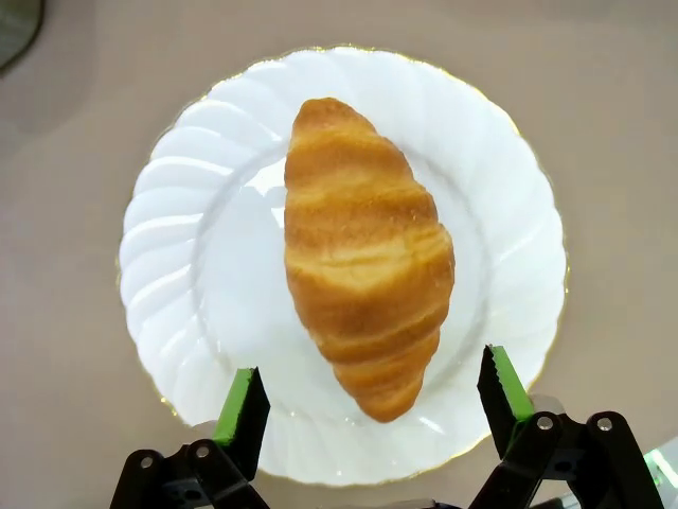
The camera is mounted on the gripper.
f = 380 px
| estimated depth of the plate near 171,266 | 0.18 meters |
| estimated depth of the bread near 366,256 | 0.14 meters |
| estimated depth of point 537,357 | 0.18 meters |
